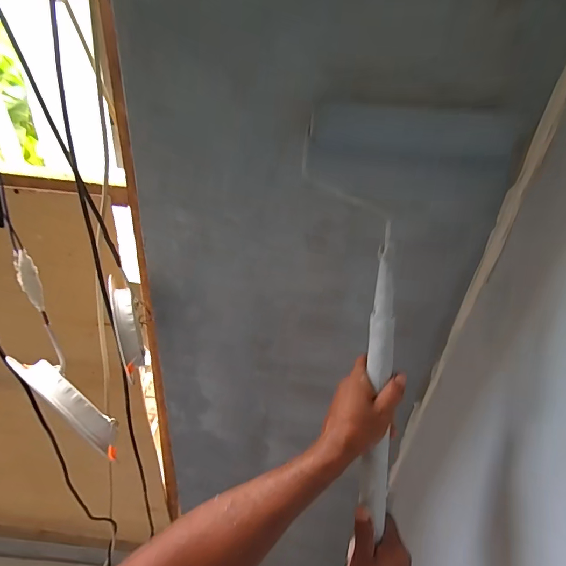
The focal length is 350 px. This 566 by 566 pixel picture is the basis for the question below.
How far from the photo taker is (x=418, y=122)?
0.468 meters

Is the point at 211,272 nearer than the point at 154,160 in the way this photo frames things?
No

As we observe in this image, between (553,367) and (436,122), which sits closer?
(553,367)

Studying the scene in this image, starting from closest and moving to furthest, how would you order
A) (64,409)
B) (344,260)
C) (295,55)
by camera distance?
1. (64,409)
2. (295,55)
3. (344,260)

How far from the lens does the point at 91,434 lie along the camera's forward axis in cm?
38.8

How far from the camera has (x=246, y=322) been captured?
647 millimetres

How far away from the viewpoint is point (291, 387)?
72.3 cm

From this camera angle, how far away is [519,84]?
419 millimetres

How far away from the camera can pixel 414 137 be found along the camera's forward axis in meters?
0.475

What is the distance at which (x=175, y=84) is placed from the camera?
1.432ft

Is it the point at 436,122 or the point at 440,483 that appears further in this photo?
the point at 440,483

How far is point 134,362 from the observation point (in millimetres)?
529

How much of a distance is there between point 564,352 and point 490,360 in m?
0.130

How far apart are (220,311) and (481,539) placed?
1.692 feet

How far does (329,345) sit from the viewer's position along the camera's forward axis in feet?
2.082

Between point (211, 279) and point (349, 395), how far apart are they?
11.73 inches

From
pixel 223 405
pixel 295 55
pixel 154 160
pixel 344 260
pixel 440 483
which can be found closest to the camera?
pixel 295 55

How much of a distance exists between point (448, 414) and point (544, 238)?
13.51 inches

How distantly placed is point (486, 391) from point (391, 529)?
9.13 inches

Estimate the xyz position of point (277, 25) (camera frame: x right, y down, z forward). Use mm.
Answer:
(-7, -302, 415)

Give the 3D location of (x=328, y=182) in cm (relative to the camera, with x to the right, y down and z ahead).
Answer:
(6.4, -14.2, 50.0)

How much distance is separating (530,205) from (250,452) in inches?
28.47

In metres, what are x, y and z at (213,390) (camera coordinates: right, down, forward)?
(-0.146, 0.226, 0.745)
